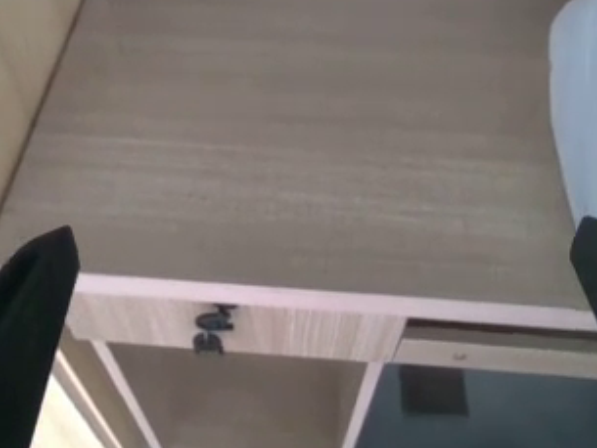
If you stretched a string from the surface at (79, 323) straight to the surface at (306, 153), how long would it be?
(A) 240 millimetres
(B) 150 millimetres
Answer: A
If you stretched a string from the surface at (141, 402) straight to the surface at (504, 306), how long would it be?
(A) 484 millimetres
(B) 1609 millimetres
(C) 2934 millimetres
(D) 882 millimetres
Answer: A
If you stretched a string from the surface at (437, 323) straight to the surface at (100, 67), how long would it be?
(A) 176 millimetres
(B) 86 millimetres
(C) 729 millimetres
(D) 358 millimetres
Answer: D
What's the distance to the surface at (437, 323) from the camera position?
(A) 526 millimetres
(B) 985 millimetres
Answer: A
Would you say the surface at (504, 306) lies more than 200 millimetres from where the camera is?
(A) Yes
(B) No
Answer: A
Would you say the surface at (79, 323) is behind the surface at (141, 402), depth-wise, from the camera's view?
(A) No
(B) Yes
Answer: A
